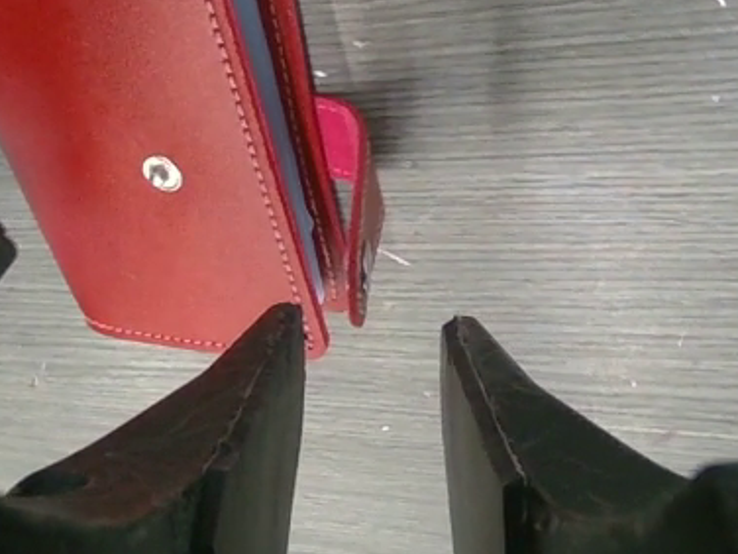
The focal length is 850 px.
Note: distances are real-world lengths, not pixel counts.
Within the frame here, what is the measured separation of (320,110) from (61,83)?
0.172 feet

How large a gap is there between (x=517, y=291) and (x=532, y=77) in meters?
0.059

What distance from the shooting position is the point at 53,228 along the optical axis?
20.3 cm

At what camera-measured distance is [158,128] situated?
0.555 ft

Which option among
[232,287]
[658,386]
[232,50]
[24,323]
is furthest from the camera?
[24,323]

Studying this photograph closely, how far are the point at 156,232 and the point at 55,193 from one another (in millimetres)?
26

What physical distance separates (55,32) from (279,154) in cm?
4.8

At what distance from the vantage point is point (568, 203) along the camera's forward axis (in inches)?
7.24

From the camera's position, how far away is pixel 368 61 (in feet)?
0.567

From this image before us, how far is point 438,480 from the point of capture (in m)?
0.270

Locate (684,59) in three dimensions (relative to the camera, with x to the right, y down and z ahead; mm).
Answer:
(59, -41, 155)

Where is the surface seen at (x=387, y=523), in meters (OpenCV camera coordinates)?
(0.007, 0.084, 0.297)

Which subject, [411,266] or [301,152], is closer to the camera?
[301,152]

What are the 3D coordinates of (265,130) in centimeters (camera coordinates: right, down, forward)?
(-2.0, -2.8, 16.1)

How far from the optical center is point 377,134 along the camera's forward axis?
7.28 inches

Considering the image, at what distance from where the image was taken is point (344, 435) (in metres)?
0.267

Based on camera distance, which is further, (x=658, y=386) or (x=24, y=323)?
(x=24, y=323)

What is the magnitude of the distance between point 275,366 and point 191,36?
0.233ft

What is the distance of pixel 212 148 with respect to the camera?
0.167 meters

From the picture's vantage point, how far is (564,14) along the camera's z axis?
0.155 metres

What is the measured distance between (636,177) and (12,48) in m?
0.130

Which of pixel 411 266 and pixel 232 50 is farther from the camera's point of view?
pixel 411 266

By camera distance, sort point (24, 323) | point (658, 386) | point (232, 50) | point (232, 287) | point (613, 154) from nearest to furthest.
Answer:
1. point (232, 50)
2. point (613, 154)
3. point (232, 287)
4. point (658, 386)
5. point (24, 323)
